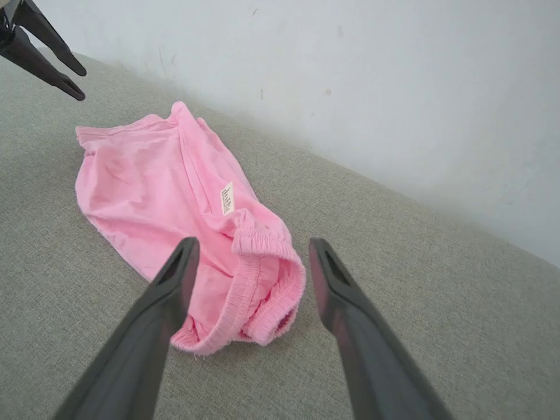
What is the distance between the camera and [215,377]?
0.687ft

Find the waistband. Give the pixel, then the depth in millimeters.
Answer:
[256,273], 209 millimeters

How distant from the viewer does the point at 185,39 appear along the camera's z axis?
1.816 ft

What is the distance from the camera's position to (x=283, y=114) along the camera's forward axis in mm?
554

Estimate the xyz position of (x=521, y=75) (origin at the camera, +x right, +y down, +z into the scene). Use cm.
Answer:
(27.8, -15.6, 34.2)

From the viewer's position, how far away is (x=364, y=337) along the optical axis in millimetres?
70

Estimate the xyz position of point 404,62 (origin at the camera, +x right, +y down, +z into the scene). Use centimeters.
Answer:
(16.8, -20.0, 39.7)

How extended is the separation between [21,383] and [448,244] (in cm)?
42.7

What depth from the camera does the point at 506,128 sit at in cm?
39.1

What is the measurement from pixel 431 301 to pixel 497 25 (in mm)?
311

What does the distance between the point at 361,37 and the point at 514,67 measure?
18.6 cm

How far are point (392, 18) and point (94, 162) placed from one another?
15.74 inches

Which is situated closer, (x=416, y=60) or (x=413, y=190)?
(x=416, y=60)

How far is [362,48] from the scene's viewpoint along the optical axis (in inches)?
16.25

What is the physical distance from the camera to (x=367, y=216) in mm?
353

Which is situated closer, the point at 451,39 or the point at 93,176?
the point at 93,176

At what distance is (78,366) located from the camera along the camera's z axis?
198mm

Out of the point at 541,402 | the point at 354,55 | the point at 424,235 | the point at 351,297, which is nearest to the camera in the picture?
the point at 351,297
